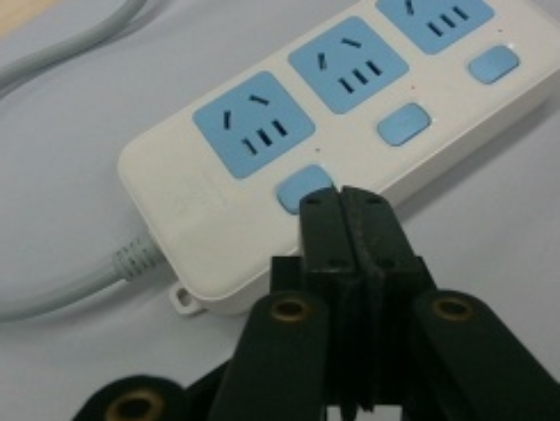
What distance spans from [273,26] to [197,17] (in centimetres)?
3.9

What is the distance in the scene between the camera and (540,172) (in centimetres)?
19.2

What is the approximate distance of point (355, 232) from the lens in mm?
97

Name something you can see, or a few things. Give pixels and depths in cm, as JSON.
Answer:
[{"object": "power strip", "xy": [353, 115], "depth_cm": 17.5}]

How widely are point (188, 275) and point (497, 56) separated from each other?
136 millimetres

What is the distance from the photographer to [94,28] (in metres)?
0.239

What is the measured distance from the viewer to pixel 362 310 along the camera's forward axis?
0.083m

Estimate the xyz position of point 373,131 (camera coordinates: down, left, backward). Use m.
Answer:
(-0.028, -0.033, -0.173)

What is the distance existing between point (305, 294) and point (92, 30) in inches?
8.26

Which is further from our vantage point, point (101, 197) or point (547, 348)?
point (101, 197)

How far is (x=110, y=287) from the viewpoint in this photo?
19.5cm

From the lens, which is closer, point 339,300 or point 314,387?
point 314,387

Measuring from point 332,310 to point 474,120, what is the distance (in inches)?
4.55

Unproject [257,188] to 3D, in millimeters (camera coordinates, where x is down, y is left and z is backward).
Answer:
(-8, 8, -170)

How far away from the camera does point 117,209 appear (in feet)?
0.680

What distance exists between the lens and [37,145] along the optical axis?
0.225m

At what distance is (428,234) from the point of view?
0.187m

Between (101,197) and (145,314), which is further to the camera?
(101,197)
